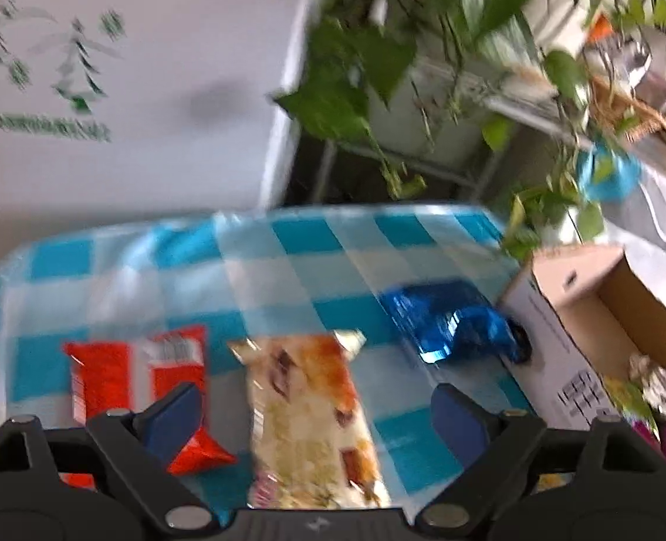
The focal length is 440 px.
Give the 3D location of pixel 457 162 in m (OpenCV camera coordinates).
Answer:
(0.201, -0.174, 0.668)

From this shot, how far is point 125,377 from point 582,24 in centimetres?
41.6

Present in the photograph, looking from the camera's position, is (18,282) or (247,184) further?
(247,184)

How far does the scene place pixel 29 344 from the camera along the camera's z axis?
241 mm

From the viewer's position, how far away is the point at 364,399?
0.278m

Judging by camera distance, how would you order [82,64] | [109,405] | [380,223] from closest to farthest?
[109,405] < [82,64] < [380,223]

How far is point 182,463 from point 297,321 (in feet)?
0.473

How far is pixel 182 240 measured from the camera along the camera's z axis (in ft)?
1.170

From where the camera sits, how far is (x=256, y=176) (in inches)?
14.84

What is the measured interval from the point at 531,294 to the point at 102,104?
15.14 inches

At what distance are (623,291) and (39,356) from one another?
53.0cm

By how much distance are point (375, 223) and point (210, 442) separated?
29.8 centimetres

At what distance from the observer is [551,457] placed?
8.2 cm

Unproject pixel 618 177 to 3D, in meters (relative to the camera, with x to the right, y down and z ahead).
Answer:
(0.367, -0.122, 0.467)

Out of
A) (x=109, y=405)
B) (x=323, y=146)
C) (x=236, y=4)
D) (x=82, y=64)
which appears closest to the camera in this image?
(x=109, y=405)

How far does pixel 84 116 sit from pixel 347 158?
1.458 ft

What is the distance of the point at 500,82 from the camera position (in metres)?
0.323

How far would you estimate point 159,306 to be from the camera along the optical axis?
29.6cm

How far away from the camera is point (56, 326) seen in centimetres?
25.8

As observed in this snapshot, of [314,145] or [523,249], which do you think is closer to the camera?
[523,249]

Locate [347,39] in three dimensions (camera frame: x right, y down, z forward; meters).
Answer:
(0.014, -0.201, 0.344)

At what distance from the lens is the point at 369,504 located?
0.185 meters

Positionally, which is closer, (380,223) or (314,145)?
(380,223)
